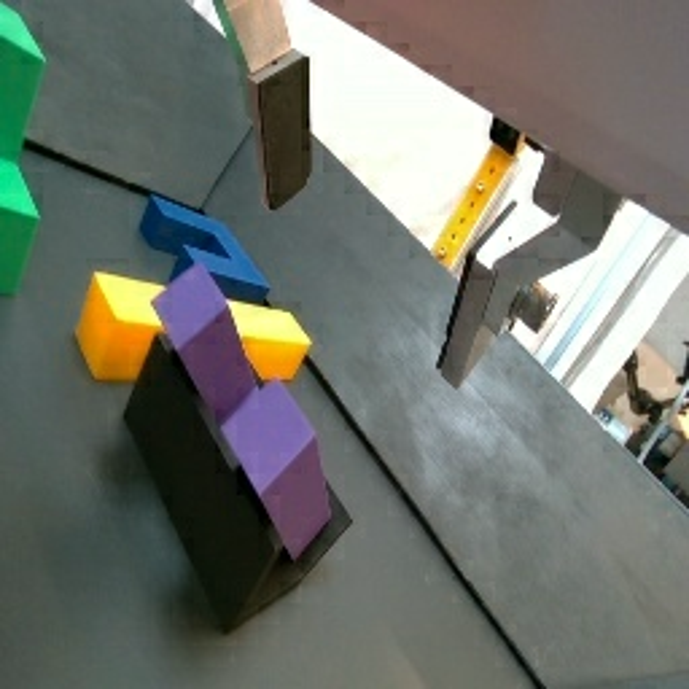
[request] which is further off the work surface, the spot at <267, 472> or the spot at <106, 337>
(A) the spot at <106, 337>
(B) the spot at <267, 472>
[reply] (B)
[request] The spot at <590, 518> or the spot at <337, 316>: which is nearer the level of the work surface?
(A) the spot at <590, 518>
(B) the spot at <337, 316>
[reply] (B)
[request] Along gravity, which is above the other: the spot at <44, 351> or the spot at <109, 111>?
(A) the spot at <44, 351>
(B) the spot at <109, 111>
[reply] (B)
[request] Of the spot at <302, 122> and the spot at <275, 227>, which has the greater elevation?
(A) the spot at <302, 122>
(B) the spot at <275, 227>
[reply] (A)
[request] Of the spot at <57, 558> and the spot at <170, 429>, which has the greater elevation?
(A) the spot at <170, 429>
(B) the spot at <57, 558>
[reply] (A)
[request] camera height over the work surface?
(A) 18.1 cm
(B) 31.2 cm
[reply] (A)
